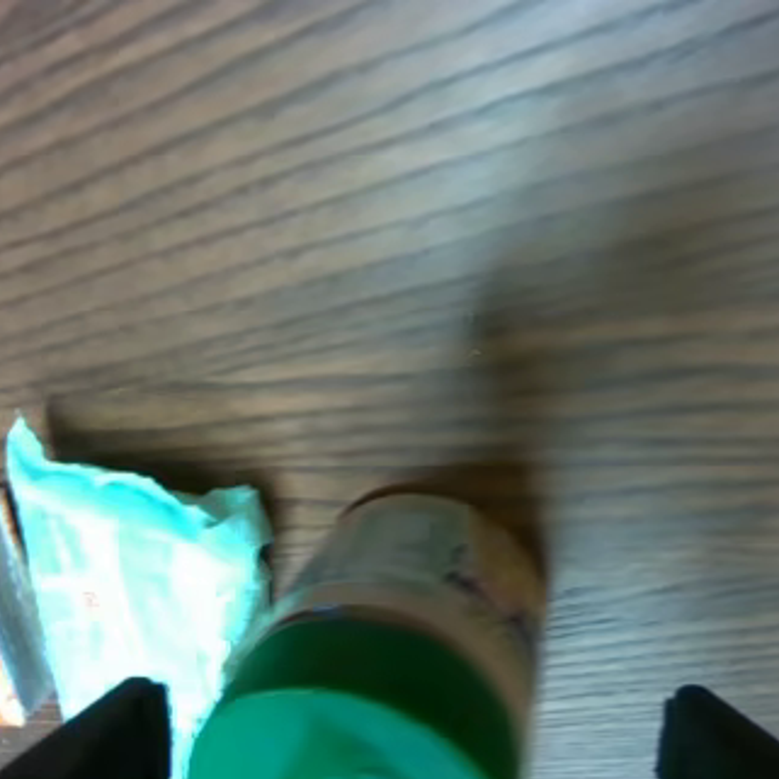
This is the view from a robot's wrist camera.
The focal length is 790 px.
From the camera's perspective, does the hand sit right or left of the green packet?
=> Right
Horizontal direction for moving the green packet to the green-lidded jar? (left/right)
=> Right
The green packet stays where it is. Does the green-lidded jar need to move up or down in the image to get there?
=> Up
